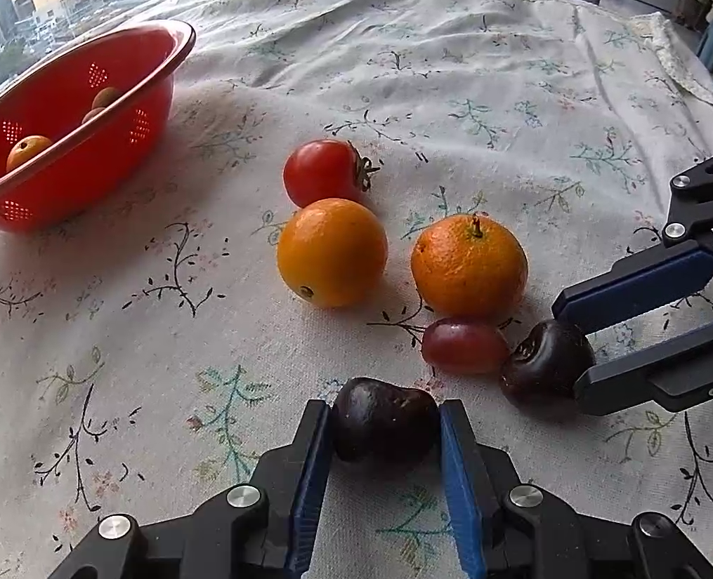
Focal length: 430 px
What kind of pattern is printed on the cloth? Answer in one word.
Floral
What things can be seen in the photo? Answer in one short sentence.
A red colander with some fruit in it, a tomato, two orange citrus fruits, a grape, two dark cherries and two black grippers are on or above a patterned cloth.
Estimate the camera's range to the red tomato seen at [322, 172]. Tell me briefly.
Depth: 19.1 cm.
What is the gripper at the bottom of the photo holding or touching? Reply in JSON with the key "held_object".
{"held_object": "dark cherry"}
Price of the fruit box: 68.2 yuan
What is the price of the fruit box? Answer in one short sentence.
The fruit box costs 68.2 yuan.
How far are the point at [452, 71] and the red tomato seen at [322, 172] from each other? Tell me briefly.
Roughly 17.2 cm in a straight line.
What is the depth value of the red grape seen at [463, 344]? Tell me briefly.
Depth: 14.6 cm.
